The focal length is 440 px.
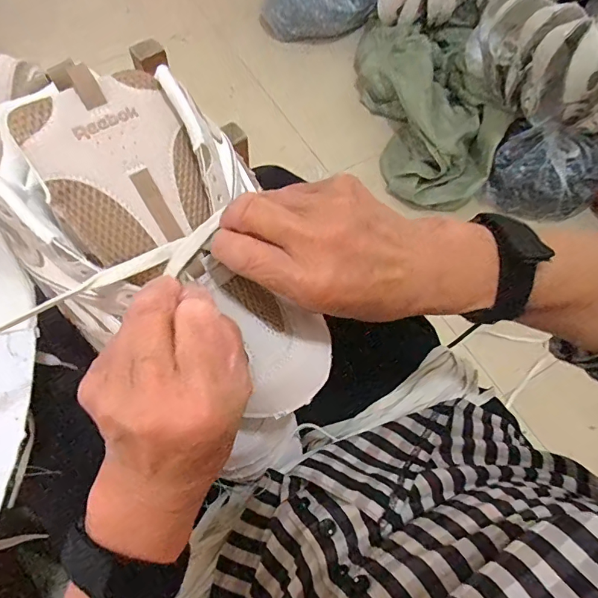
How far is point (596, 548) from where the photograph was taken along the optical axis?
0.20 m

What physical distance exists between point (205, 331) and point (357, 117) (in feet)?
3.54

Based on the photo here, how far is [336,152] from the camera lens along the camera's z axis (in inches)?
42.04

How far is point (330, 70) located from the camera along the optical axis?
1.20m

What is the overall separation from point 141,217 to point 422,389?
0.26m

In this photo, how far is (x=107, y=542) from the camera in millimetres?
207

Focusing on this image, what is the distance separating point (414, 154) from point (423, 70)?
20.8cm

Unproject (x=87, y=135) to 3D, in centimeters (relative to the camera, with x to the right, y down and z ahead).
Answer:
(-10.7, -8.1, 22.4)

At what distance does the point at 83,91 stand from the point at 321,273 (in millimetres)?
153

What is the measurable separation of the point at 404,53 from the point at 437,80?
0.10 metres

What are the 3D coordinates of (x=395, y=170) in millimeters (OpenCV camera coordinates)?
(222, -297, 1056)

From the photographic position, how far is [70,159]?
0.22 m

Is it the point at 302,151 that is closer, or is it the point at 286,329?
the point at 286,329

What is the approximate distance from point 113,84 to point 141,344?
14.7cm

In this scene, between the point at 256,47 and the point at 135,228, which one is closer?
the point at 135,228

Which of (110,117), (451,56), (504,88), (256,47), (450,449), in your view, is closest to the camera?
(110,117)

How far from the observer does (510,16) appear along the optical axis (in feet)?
2.88

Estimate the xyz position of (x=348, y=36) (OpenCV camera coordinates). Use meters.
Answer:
(0.128, -0.683, 1.203)

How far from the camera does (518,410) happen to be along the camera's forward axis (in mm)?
824

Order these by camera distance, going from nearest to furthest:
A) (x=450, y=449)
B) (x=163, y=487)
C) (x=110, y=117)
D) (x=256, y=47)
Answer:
(x=163, y=487) < (x=110, y=117) < (x=450, y=449) < (x=256, y=47)

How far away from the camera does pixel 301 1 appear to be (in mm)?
1157

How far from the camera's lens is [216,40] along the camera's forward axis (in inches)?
49.76

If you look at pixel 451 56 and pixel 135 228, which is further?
pixel 451 56
